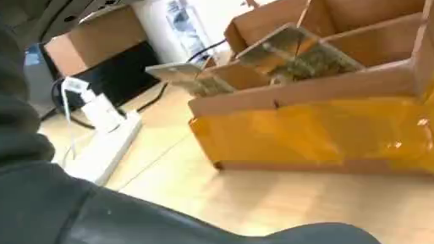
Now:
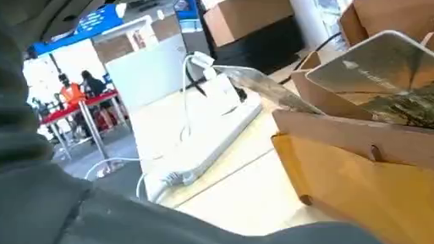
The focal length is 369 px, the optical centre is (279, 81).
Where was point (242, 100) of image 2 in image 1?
[124, 117]
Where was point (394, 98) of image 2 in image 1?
[287, 64]
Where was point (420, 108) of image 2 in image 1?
[300, 67]
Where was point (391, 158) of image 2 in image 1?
[285, 104]
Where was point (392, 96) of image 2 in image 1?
[286, 63]
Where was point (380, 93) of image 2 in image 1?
[278, 63]
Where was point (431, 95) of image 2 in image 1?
[306, 58]
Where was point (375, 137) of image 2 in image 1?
[275, 94]
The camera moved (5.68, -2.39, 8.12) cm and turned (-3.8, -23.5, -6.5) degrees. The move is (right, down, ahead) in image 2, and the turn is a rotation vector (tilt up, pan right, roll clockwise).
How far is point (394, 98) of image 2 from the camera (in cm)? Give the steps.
In image 1: (287, 64)
Lens distortion: small
Corrected for the turn = (287, 64) rotated by (3.8, 23.5, 6.5) degrees = (453, 46)
Disparity in x = 453 - 394 = 59 px
Pixels from centre = 453 - 279 = 174 px
Depth = (focal length × move right - pixels from centre × move ahead) / disparity = (369 × 5.68 - 174 × 8.12) / 59 = (2095.92 - 1412.88) / 59 = 683.04 / 59 = 11.6 cm
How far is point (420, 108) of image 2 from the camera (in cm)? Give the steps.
In image 1: (300, 67)
Lens distortion: small
Corrected for the turn = (300, 67) rotated by (3.8, 23.5, 6.5) degrees = (469, 51)
Disparity in y = 51 - 108 = -57 px
Pixels from centre = 51 - 81 = -30 px
Depth = (focal length × move down - pixels from centre × move ahead) / disparity = (369 × (-2.39) - (-30) × 8.12) / (-57) = (-881.91 - (-243.6)) / (-57) = -638.31 / (-57) = 11.2 cm
